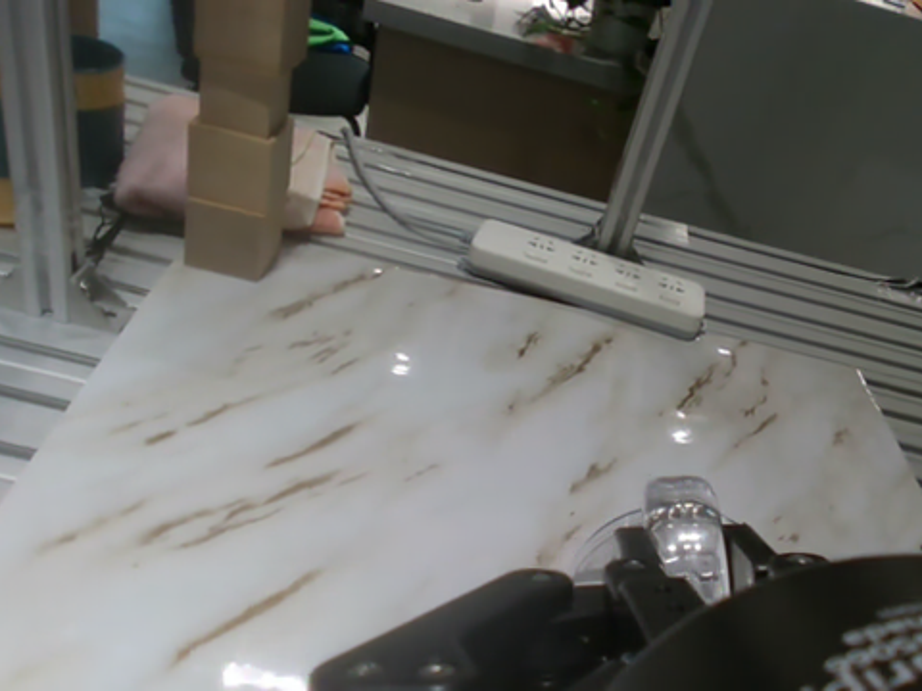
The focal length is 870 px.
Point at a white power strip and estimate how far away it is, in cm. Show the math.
Location: (521, 258)
Edge pixels: (471, 242), (704, 314)
Span in pixels = √((704 − 471)² + (314 − 242)²) = 244 px
Real span ≈ 22.1 cm
Depth = focal length × real span ÷ span in pixels = 870 × 22.1 ÷ 244 = 78.8 cm
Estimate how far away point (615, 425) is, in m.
0.66
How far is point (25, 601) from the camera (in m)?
0.43
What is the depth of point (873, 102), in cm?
191.5
